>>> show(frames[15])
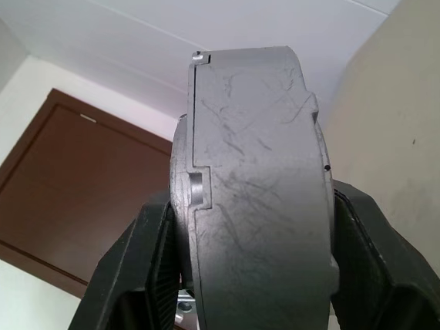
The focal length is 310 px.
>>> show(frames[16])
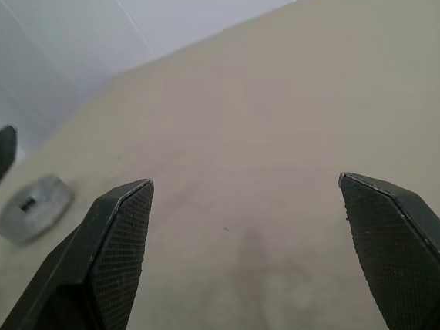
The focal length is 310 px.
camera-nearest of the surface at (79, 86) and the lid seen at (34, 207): The lid seen at (34, 207).
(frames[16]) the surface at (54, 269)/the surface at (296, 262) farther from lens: The surface at (296, 262).
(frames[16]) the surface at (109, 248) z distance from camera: 6.6 cm.
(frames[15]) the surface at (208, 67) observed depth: 9.1 cm.
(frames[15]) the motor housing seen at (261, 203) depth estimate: 6.9 cm.
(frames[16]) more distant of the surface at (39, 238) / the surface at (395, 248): The surface at (39, 238).
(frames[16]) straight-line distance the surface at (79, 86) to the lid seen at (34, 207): 65.7 cm.
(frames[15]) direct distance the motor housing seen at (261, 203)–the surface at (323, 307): 2.8 cm.
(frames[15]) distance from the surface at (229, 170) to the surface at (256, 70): 3.5 cm.
